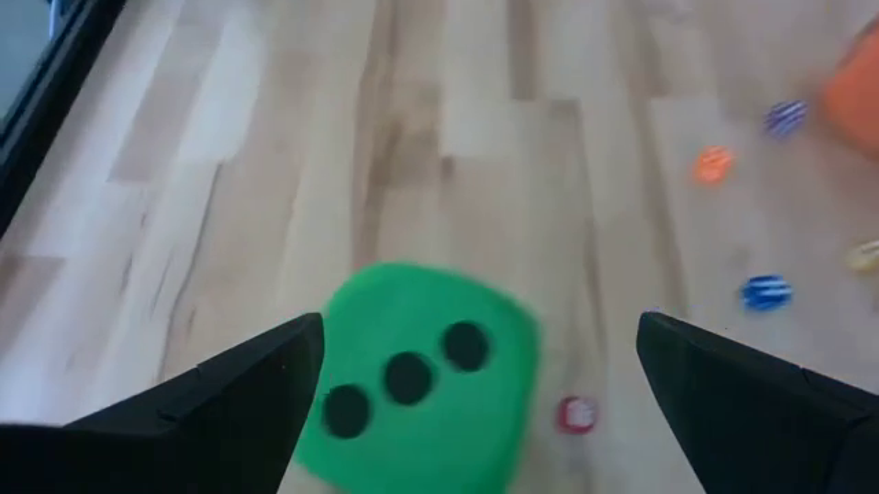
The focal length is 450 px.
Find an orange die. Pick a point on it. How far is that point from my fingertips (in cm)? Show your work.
Where the fingertips would meet: pixel (484, 328), depth ≈ 11.0 cm
Orange die: pixel (716, 158), depth ≈ 24.8 cm
Ahead = object depth − fingertip depth = 24.8 − 11.0 = 13.8 cm
Right of the fingertips ≈ 14.3 cm
Down from the fingertips ≈ -7.1 cm
Straight-line distance = √(ahead² + right² + down²) = √(13.8² + 14.3² + (-7.1)²) = 21.1 cm
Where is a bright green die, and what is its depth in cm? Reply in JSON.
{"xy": [416, 423], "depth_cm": 13.7}
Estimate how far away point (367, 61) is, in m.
0.32
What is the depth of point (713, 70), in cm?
29.1
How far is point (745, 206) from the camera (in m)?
0.25
